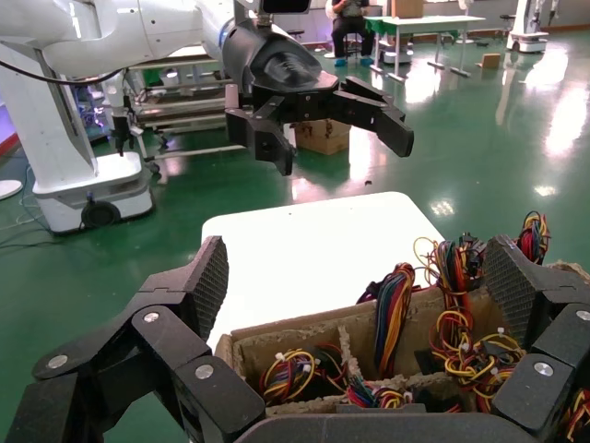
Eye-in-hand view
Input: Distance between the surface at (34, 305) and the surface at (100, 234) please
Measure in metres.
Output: That's roughly 0.558 m.
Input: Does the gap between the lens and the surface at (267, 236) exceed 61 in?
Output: No
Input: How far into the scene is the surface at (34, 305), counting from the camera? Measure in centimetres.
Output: Estimated at 190.6 cm.
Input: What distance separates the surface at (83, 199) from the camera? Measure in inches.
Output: It's roughly 89.9 in from the lens.
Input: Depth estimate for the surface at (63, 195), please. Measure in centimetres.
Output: Somewhere near 223.9 cm.
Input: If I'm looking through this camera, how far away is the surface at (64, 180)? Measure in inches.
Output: I'd say 88.4 in.
